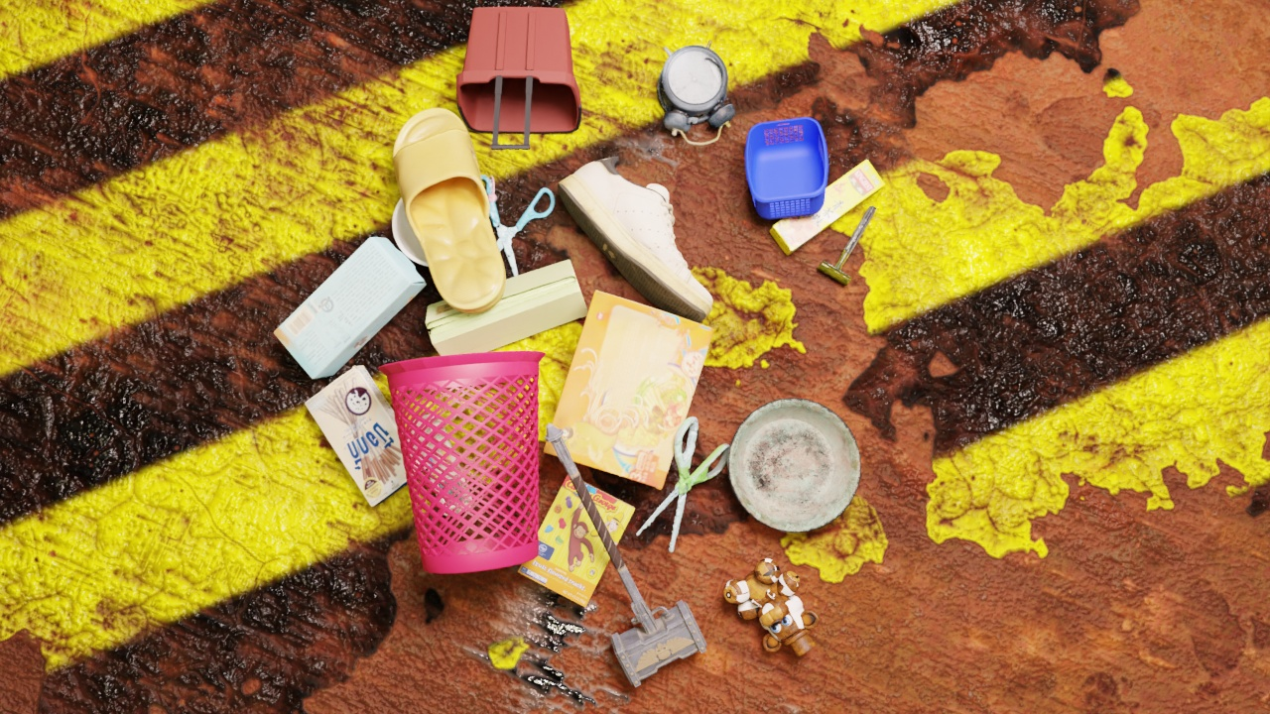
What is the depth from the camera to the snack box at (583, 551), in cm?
107.4
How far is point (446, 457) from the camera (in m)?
1.082
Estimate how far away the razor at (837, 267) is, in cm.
112.8
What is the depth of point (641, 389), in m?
1.021
